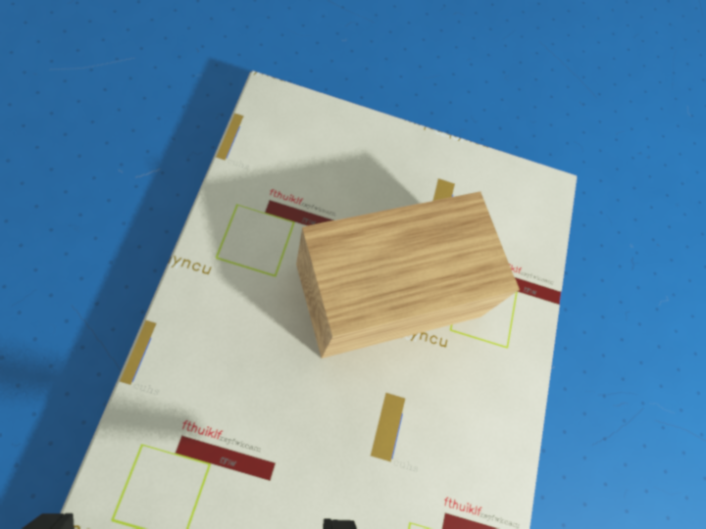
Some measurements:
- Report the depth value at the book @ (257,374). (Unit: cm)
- 19.6 cm
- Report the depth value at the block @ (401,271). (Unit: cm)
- 18.0 cm
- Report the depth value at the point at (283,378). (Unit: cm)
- 19.7 cm
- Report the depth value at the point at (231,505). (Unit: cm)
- 18.0 cm
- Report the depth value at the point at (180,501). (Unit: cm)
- 17.9 cm
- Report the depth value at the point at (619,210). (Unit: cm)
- 26.7 cm
